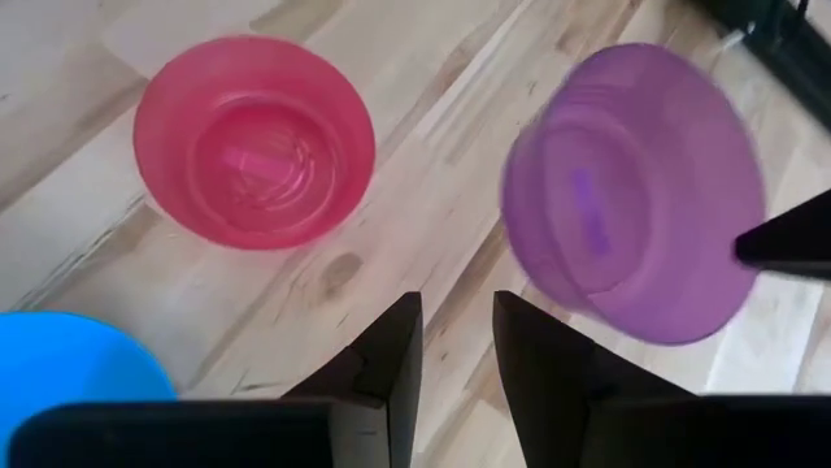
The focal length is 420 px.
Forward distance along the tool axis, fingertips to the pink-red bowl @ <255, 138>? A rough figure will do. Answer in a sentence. Along the tool axis, the pink-red bowl @ <255, 138> sits beyond the tool tip by 17cm.
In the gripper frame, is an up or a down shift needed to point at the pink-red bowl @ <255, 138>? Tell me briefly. It's up in the gripper's frame.
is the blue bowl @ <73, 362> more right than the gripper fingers No.
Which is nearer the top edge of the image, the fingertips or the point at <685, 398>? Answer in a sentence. The fingertips are nearer the top of the image than the point at <685, 398>.
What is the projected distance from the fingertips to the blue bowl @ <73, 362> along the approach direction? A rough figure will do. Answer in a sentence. The forward offset of the blue bowl @ <73, 362> from the gripper's fingertips along the approach axis is 8cm.
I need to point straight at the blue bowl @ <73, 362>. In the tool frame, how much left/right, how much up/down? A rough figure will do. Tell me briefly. The gripper should go 18cm to the left and 7cm down.
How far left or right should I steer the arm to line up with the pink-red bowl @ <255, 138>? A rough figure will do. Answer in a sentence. Compared with the fingertips, the pink-red bowl @ <255, 138> sits off to the side by 12cm to the left.
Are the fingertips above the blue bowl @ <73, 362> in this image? Yes.
